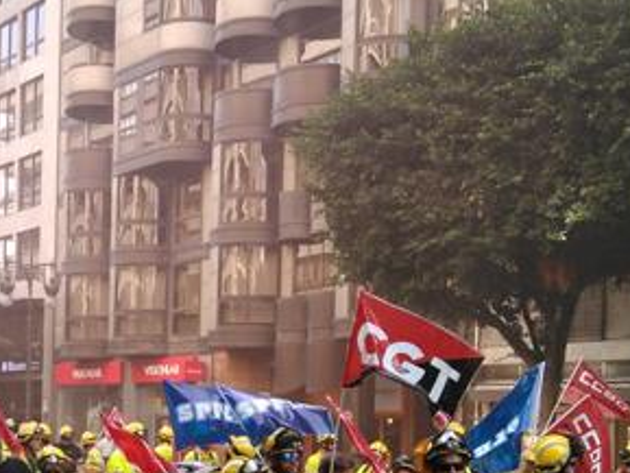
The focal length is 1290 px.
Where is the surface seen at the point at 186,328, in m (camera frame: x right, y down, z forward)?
(-3.93, 2.79, 39.13)

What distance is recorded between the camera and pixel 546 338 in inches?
930

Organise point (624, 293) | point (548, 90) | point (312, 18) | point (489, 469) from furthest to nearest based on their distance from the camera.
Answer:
point (312, 18)
point (624, 293)
point (548, 90)
point (489, 469)

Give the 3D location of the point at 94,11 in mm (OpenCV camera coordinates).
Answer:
(-7389, -7519, 43355)

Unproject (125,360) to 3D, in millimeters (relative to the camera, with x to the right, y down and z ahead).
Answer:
(-6158, 4028, 41432)

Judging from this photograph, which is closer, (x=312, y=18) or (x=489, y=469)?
(x=489, y=469)

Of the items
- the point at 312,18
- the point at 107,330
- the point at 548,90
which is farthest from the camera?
the point at 107,330

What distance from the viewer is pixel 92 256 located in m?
43.0

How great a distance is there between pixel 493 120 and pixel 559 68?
157 centimetres

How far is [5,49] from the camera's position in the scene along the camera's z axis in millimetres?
52635

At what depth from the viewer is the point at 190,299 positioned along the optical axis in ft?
128

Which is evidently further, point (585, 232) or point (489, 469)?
point (585, 232)

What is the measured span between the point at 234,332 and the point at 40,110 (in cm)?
1830

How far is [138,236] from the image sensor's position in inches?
1595

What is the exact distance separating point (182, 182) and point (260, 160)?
18.6ft

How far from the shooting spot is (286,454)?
739cm

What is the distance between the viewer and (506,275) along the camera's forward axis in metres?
21.9

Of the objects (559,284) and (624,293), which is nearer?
(559,284)

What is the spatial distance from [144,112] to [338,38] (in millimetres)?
8333

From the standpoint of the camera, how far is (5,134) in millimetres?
51812

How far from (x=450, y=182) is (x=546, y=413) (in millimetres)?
4683

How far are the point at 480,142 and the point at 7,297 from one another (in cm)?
3294

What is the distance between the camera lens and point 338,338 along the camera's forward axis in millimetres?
31598
